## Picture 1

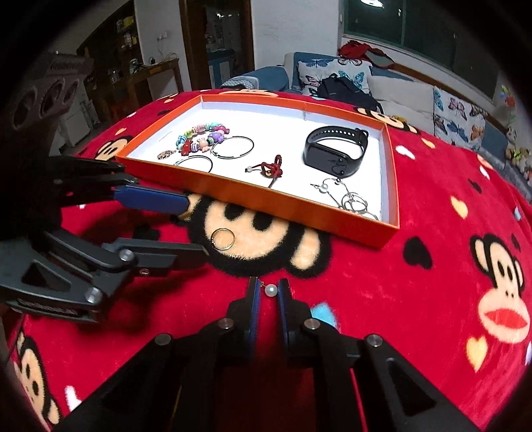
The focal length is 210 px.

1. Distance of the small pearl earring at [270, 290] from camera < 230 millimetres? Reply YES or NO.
YES
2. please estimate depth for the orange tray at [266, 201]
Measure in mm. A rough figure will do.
147 millimetres
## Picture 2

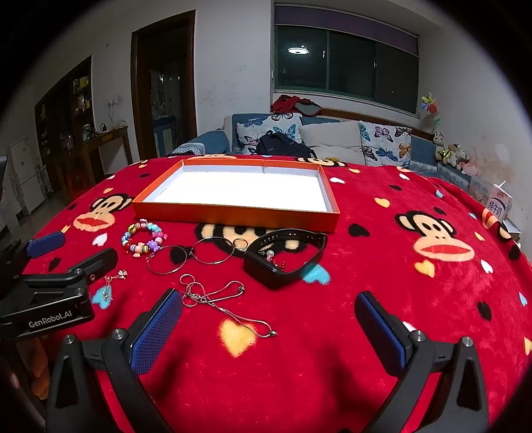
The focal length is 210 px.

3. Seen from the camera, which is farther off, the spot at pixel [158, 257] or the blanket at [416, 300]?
the spot at pixel [158, 257]
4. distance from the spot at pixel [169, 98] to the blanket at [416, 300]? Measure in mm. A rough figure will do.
4440 millimetres
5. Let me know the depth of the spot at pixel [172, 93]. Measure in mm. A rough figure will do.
3017 millimetres
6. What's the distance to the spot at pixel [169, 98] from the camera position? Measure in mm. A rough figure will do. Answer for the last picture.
3059 millimetres
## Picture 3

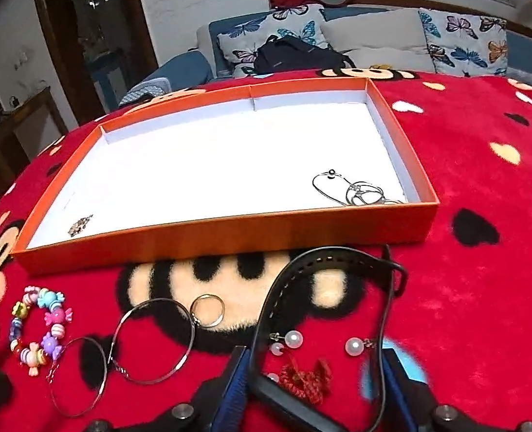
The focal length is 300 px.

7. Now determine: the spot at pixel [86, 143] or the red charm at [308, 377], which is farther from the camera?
the spot at pixel [86, 143]
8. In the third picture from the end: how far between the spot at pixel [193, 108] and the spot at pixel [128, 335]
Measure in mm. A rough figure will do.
328 millimetres
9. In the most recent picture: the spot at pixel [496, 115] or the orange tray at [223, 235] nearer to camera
the orange tray at [223, 235]
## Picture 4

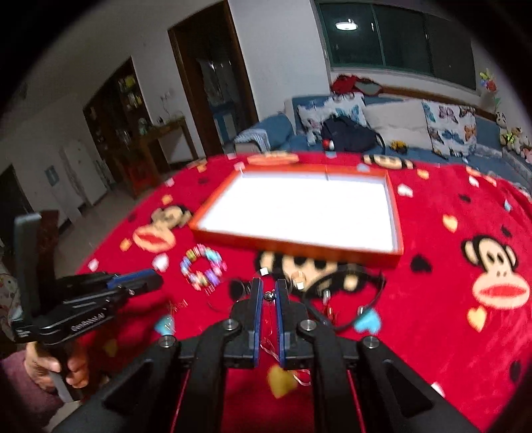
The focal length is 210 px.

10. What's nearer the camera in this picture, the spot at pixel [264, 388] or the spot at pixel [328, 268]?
the spot at pixel [264, 388]
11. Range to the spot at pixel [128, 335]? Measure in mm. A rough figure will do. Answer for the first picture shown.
100 millimetres
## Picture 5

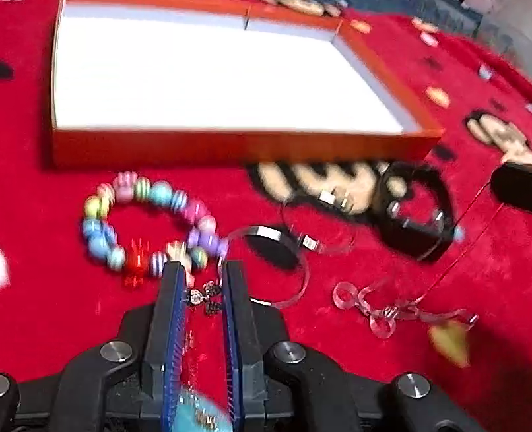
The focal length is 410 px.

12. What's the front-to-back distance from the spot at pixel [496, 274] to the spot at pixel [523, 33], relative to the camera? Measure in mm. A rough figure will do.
1368 millimetres
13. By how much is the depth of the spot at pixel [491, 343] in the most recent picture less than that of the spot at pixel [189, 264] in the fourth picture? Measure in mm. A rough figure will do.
56 millimetres
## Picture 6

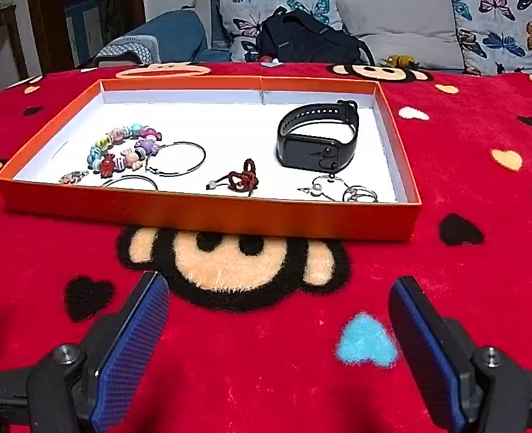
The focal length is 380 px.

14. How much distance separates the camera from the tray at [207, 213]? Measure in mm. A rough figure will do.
222 millimetres
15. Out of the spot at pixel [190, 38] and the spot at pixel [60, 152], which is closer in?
the spot at pixel [60, 152]
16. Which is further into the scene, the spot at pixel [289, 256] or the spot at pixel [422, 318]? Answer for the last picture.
the spot at pixel [289, 256]
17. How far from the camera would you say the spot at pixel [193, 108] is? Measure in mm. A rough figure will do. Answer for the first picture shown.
280 millimetres
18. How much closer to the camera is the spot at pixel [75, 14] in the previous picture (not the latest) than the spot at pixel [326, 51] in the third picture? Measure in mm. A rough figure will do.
976 millimetres
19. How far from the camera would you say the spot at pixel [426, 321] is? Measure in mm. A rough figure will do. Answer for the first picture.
100 millimetres
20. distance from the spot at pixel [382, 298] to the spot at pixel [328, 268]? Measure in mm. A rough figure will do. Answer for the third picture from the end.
74 millimetres
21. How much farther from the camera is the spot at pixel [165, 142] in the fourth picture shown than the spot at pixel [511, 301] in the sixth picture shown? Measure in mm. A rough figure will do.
2358 millimetres
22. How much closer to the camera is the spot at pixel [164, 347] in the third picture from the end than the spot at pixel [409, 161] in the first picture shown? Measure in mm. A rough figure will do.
148 millimetres
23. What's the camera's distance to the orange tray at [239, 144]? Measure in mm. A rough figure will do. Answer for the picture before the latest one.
236 millimetres
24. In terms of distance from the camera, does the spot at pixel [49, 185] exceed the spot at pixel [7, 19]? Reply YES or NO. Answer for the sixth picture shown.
NO
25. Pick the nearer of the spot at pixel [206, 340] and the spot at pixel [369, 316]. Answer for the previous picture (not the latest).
the spot at pixel [206, 340]
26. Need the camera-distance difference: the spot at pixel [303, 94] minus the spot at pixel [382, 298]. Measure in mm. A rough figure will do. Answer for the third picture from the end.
1440 millimetres
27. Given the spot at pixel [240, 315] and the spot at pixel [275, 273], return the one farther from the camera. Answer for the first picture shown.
the spot at pixel [275, 273]
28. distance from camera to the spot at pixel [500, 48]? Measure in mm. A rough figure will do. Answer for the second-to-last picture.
1656 millimetres
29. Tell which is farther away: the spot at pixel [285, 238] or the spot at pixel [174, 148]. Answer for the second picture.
the spot at pixel [174, 148]
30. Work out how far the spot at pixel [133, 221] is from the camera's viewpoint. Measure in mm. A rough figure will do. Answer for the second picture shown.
272 millimetres
